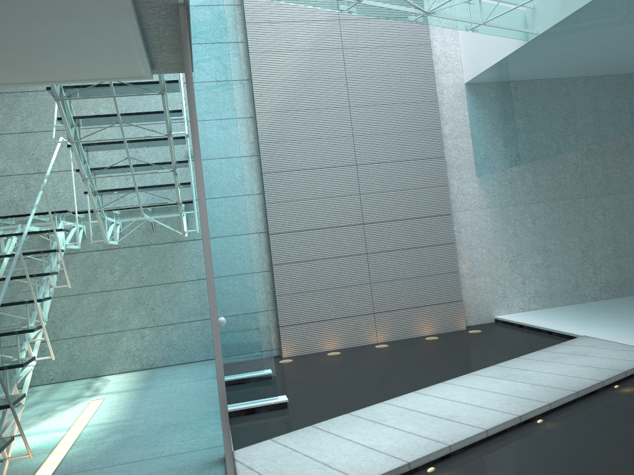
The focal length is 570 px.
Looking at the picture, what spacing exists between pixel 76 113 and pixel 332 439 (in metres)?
4.19

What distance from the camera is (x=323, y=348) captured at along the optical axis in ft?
19.2

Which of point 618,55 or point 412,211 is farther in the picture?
point 412,211

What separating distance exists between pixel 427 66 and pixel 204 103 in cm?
307

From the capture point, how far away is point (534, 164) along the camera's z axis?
21.6ft

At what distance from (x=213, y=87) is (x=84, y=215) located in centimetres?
181

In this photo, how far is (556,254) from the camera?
660cm

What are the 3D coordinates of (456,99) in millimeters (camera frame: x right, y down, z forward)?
(1576, -1565, 6416)

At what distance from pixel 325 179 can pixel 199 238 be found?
1.41 metres

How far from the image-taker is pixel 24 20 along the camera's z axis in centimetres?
211

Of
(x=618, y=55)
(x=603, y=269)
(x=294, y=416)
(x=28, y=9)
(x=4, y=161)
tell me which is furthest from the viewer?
(x=603, y=269)

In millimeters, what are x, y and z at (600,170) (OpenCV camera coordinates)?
(3355, -796, 6743)

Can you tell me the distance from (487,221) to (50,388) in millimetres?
4757

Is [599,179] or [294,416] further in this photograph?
[599,179]

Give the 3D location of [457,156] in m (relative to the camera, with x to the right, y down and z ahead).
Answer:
(1.58, -0.91, 6.40)

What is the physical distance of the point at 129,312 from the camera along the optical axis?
566 cm

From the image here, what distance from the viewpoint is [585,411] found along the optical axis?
3254mm

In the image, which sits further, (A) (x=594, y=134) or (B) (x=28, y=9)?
(A) (x=594, y=134)

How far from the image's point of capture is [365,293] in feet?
19.5

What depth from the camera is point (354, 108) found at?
5983 millimetres

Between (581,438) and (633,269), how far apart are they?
15.3 feet

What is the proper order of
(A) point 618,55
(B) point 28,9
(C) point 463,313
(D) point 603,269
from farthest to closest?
(D) point 603,269
(C) point 463,313
(A) point 618,55
(B) point 28,9

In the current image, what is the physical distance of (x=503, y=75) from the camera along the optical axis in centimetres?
564
